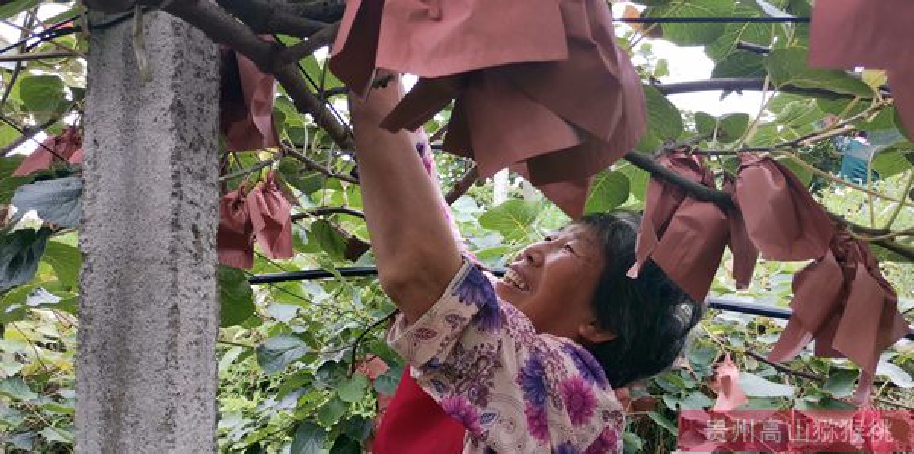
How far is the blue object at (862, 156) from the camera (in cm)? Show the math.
Endpoints: (838, 143), (897, 143)
Real span ≈ 6.4 cm
Span in pixels = 897 - 838 = 59 px
Focal length ≈ 910 px
Distance from the camera = focal length · real span / span in pixels = 910 · 6.4 / 59 = 98.7 cm
